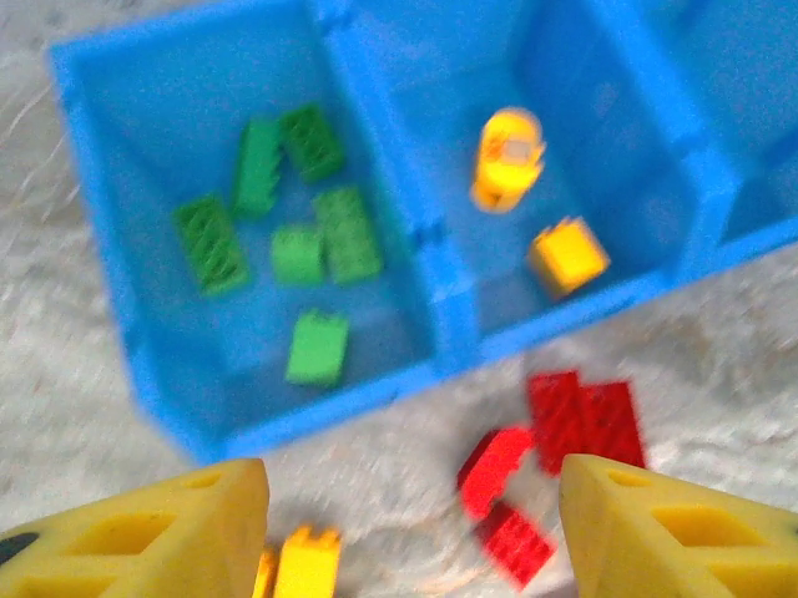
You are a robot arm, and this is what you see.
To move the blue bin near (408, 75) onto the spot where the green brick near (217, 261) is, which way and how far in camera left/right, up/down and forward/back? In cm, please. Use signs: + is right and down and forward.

(-12.7, 14.2, -4.0)

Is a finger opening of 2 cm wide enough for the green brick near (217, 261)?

No

